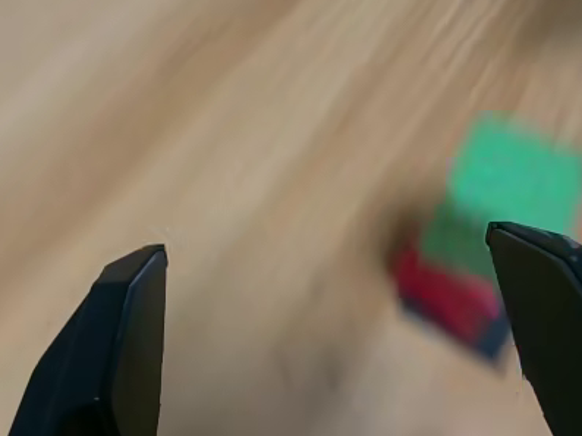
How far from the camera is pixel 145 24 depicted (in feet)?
1.035

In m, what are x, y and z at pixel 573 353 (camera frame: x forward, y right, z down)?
(0.092, 0.044, 0.021)

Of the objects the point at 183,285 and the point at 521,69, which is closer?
the point at 183,285

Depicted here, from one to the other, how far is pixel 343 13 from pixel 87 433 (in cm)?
30.7

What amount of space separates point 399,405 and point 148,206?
13.7cm

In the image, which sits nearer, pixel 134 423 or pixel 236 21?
pixel 134 423

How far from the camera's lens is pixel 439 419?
22.5 centimetres

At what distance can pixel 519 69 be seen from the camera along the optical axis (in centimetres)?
33.0

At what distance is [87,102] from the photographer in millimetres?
285

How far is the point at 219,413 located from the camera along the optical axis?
0.718 feet

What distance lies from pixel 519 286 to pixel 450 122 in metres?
0.207

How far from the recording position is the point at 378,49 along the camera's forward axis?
328 mm

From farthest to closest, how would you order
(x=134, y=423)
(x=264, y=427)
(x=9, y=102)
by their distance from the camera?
(x=9, y=102), (x=264, y=427), (x=134, y=423)

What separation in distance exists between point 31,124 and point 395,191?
0.178 metres

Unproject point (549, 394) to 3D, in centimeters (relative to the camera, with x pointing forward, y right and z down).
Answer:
(10.1, 4.4, 3.0)

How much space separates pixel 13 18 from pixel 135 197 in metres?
0.134

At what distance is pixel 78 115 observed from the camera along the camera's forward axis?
28.1 cm

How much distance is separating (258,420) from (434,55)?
0.221 metres

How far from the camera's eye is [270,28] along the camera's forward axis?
32.7cm

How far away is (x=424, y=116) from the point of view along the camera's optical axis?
30.6 cm

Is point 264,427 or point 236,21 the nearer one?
point 264,427

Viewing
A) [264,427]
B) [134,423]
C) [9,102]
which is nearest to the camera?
[134,423]

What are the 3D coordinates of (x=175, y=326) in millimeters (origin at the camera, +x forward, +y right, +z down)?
(234, -48, 45)
